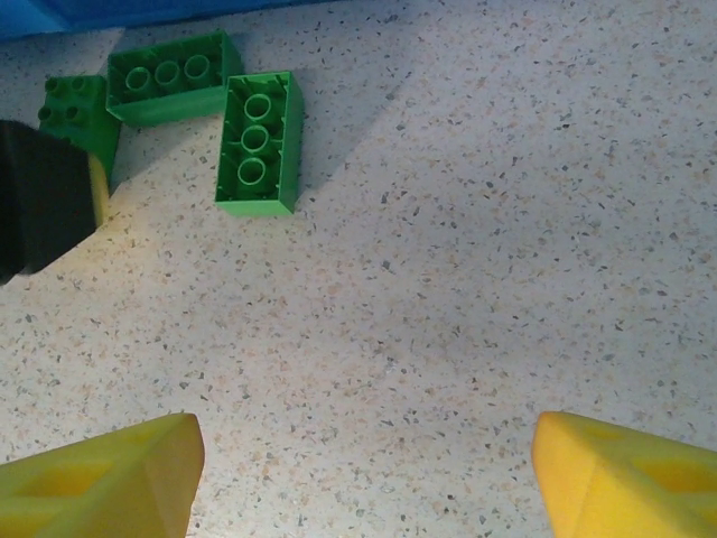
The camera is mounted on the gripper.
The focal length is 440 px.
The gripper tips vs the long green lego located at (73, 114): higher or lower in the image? The gripper tips are lower in the image.
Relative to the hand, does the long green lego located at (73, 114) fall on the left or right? Should be left.
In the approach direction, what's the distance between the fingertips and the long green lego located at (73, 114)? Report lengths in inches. Looks like 6.6 inches.
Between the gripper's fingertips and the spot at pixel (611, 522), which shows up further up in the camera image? In the camera image, the gripper's fingertips appear further up.
